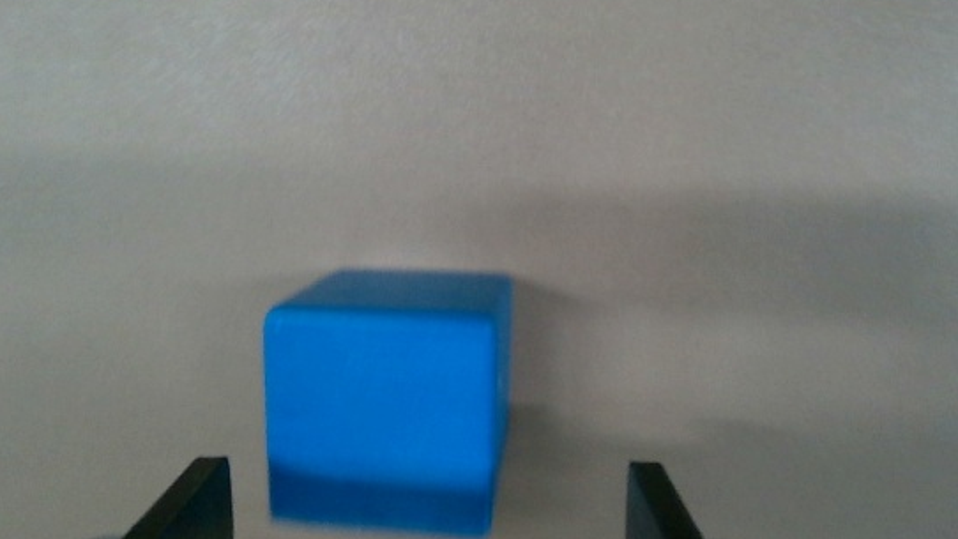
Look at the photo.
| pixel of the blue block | <384, 398> |
